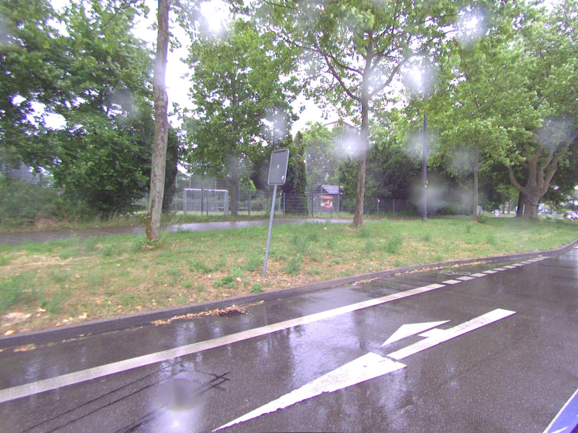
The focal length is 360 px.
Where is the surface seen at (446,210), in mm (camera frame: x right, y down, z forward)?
(18381, -667, 41062)

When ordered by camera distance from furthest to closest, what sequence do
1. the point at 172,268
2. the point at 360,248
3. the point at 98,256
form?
1. the point at 360,248
2. the point at 98,256
3. the point at 172,268

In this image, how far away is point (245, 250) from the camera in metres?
8.88

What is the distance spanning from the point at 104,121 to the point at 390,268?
12605 mm

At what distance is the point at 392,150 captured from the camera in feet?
94.8

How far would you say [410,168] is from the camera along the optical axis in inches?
1173

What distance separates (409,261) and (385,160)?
20.8 m

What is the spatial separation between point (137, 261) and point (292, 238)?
14.4 feet

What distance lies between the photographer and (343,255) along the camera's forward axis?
9.47m

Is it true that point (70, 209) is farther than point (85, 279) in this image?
Yes

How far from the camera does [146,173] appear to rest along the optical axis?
16670mm

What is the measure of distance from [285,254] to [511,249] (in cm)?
884

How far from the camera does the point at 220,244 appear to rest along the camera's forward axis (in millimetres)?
9334

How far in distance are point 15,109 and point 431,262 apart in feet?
51.2

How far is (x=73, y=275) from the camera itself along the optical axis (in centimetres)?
608

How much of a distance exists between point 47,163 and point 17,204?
229cm

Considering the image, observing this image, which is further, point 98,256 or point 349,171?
point 349,171

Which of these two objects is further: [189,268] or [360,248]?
[360,248]

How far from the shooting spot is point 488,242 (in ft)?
44.7

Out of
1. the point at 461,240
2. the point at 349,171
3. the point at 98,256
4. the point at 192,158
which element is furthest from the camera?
the point at 349,171

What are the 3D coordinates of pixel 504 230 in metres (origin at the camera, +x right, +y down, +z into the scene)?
(11.56, 0.70, 18.77)

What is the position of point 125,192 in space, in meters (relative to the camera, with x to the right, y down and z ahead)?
(-6.89, -0.96, 15.48)

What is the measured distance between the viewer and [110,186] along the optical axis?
14310mm
